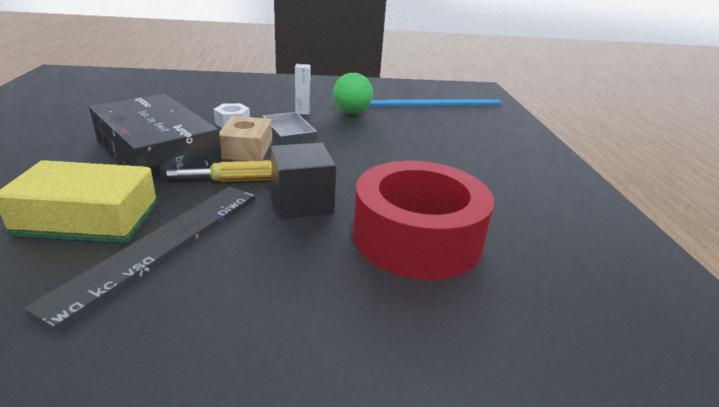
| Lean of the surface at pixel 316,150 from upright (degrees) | 90 |
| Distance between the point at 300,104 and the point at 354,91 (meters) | 0.078 |
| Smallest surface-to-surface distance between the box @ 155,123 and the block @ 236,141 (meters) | 0.005 |
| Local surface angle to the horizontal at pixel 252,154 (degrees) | 90 |
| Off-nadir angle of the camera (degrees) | 59 |
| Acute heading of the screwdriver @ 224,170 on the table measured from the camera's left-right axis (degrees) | 11 |
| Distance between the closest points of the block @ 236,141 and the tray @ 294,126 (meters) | 0.007 |
